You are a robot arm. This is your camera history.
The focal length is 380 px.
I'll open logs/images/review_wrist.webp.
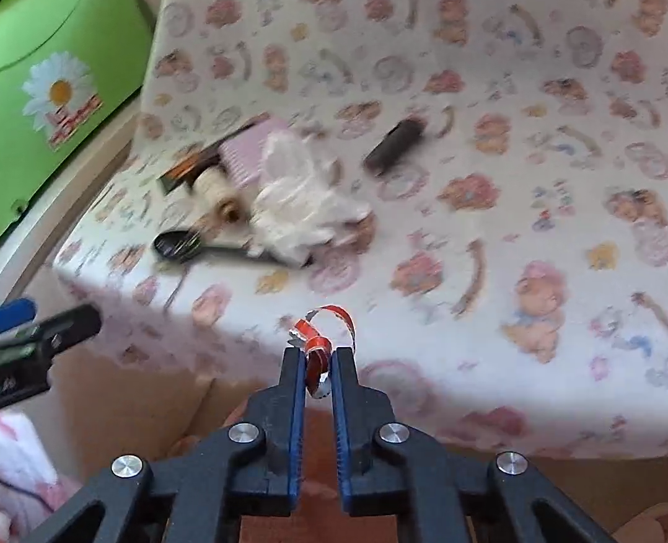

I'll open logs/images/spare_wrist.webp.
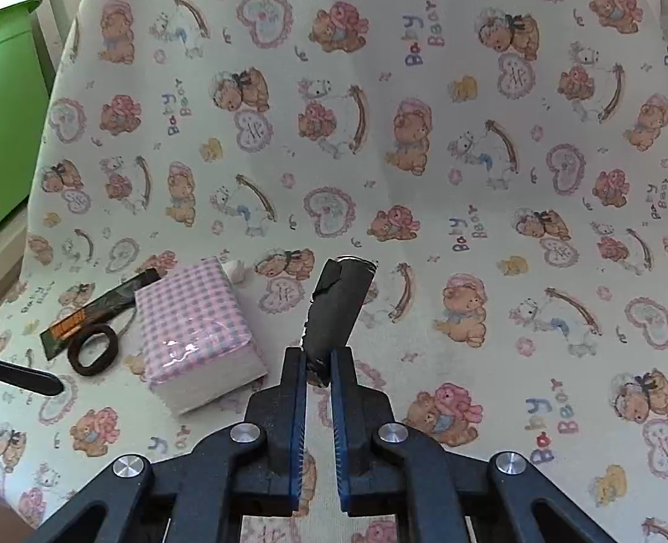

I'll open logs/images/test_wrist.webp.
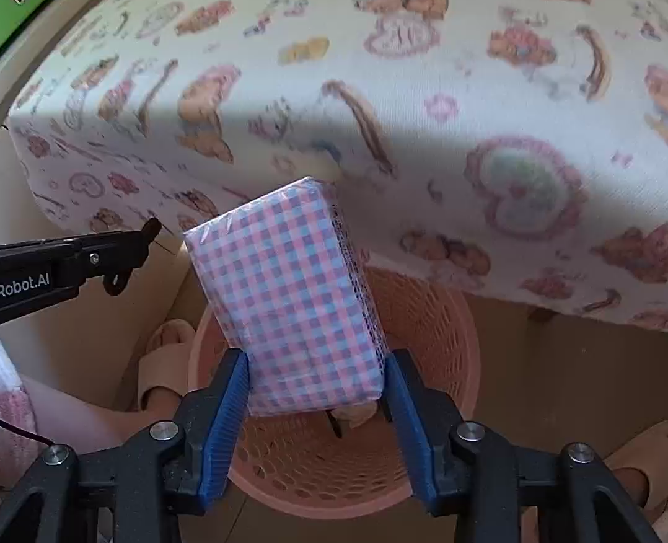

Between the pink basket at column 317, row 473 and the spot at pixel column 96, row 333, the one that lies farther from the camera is the spot at pixel column 96, row 333.
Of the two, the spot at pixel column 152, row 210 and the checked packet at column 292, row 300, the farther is the spot at pixel column 152, row 210.
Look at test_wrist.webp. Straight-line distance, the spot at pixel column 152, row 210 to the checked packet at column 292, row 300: 241 mm.
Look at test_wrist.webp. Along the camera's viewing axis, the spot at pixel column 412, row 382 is 100 mm out.
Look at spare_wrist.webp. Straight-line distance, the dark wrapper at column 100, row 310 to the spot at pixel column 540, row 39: 318 mm.
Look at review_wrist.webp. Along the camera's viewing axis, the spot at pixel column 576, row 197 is 170 mm out.
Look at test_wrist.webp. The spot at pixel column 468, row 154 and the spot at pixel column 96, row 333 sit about 517 mm from each other.
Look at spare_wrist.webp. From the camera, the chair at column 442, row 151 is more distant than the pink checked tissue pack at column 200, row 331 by 61 mm.
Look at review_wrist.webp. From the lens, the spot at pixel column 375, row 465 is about 74 mm away.
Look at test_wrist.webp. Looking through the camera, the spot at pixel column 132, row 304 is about 500 mm away.
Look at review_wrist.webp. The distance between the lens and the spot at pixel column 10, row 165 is 317 mm.
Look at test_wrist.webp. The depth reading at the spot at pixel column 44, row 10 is 250 mm.
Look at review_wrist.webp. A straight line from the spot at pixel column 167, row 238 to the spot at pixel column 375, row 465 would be 209 mm long.
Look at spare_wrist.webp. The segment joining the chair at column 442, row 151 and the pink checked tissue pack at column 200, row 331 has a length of 172 mm.
